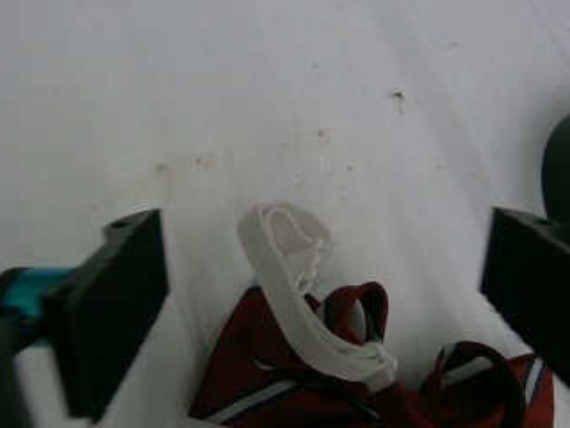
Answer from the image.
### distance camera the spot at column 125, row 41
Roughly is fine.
Its depth is about 17 cm.

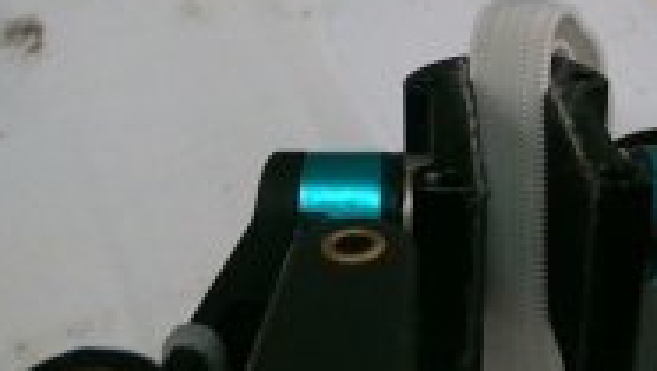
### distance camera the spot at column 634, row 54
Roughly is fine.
Its depth is about 40 cm.

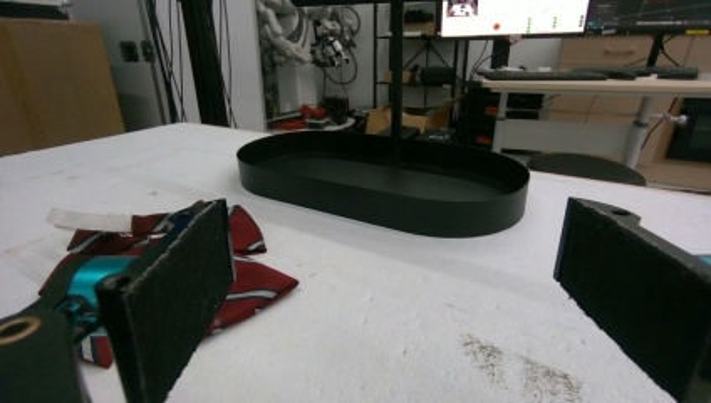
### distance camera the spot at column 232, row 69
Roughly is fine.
Its depth is about 243 cm.

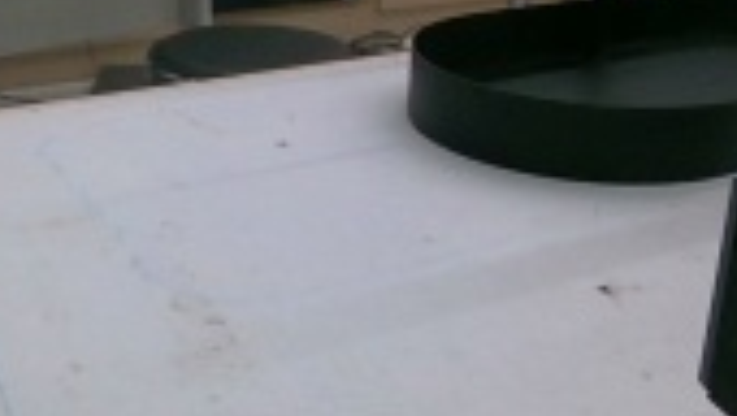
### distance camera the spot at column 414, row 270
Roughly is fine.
Its depth is about 30 cm.

